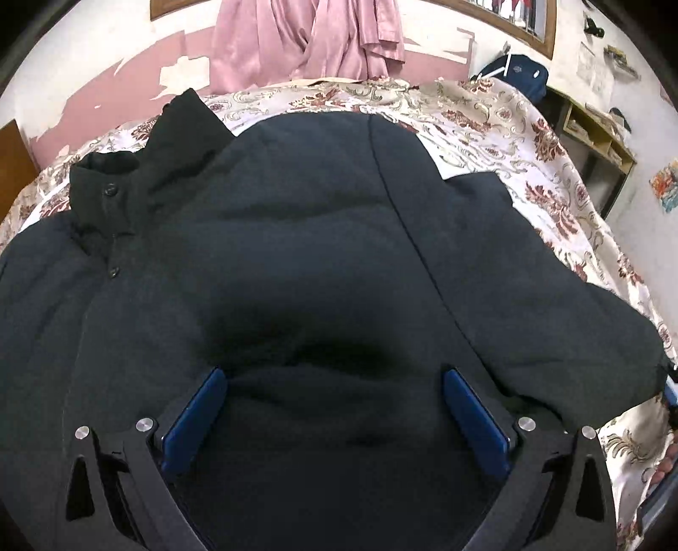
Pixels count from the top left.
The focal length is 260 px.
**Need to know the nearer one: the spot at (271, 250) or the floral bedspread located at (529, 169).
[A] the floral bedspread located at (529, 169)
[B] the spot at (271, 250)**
B

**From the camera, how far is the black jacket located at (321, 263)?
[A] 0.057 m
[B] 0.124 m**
B

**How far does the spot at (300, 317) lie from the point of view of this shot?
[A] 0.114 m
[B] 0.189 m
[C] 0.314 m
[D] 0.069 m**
A

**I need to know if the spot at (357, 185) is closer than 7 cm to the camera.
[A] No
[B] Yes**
A

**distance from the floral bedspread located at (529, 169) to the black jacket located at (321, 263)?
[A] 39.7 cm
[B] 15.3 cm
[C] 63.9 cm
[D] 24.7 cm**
C

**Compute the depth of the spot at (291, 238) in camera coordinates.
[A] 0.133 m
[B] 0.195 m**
A

